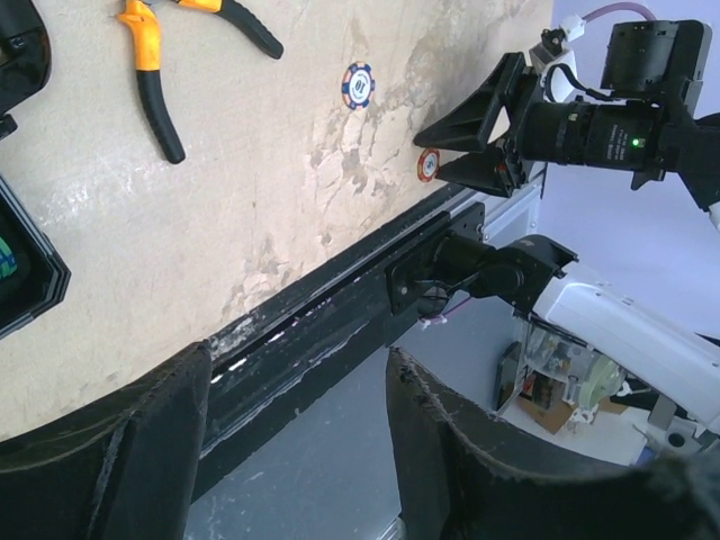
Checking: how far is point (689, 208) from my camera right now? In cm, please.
~68 centimetres
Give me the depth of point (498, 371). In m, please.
~0.94 metres
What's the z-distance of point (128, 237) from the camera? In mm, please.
~311 millimetres
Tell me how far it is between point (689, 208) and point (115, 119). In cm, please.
~72 centimetres
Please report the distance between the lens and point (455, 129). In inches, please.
~19 inches
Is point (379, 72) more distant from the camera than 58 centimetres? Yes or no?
no
